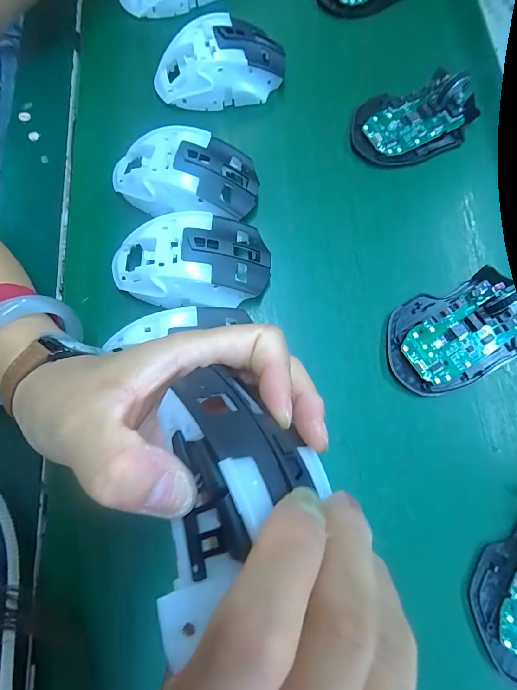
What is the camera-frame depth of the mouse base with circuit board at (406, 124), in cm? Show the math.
Edges: (351, 148), (474, 94)
Real size across the line of sight ≈ 11.7 cm
Apparent size = √((474 - 351)² + (148 - 94)²) = 134 px
Focal length ≈ 340 px
Distance = focal length · real size / apparent size = 340 · 11.7 / 134 = 29.7 cm
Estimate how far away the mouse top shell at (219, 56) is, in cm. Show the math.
Edges: (156, 71), (285, 71)
Real size across the line of sight ≈ 11.3 cm
Apparent size = 285 - 156 = 129 px
Distance = focal length · real size / apparent size = 340 · 11.3 / 129 = 29.8 cm
